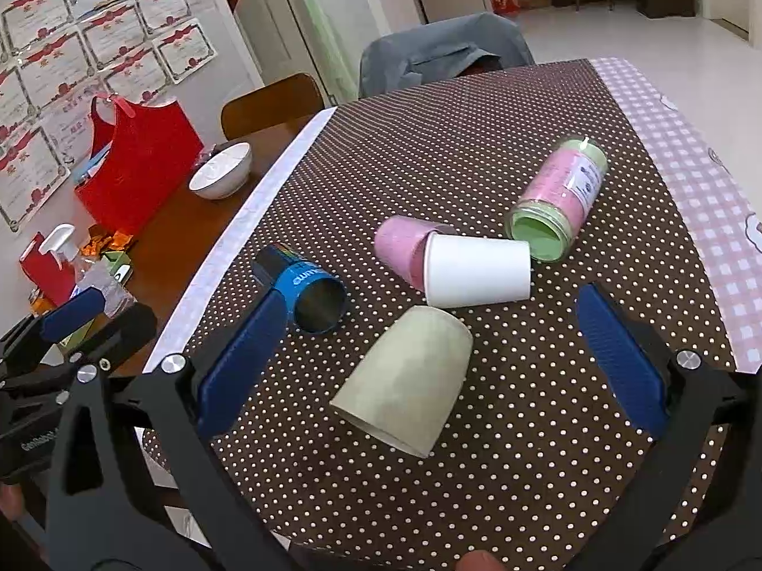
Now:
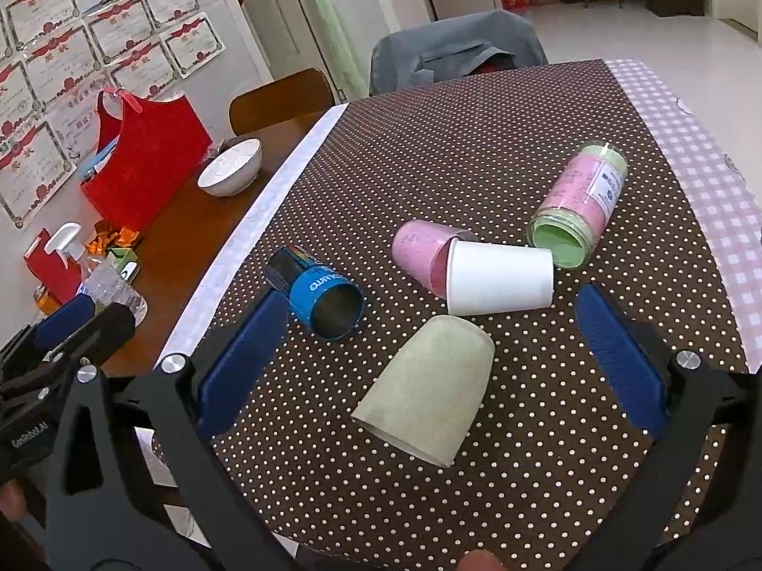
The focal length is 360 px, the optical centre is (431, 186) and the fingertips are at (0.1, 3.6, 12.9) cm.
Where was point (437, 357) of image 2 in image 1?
[414, 349]
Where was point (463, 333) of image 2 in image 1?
[441, 325]
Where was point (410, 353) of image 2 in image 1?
[387, 345]
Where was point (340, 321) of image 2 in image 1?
[326, 316]
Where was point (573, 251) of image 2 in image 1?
[552, 244]
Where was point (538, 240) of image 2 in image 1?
[517, 233]
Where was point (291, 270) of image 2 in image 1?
[276, 266]
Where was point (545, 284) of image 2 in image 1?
[523, 276]
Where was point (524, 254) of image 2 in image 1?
[502, 247]
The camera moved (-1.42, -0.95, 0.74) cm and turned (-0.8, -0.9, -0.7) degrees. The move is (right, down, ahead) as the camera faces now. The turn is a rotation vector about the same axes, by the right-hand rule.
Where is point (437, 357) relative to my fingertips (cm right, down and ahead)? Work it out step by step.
Same point in image 1: (414, 349)
Lens distortion: too large to triangulate
Depth: about 22.9 cm
Right of the camera: about 0.4 cm
Down from the camera: about 11.9 cm
Offset = (right, down, depth) - fingertips = (0.4, 11.9, 22.9) - (0.1, 3.6, 12.9) = (0.3, 8.3, 10.0) cm
Between the fingers? no
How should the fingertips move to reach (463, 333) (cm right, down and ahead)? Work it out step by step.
Same point in image 1: (441, 325)
Lens distortion: too large to triangulate
Depth: about 24.5 cm
Right of the camera: about 2.3 cm
Down from the camera: about 10.7 cm
Offset = (right, down, depth) - fingertips = (2.3, 10.7, 24.5) - (0.1, 3.6, 12.9) = (2.2, 7.1, 11.6) cm
Between the fingers? no
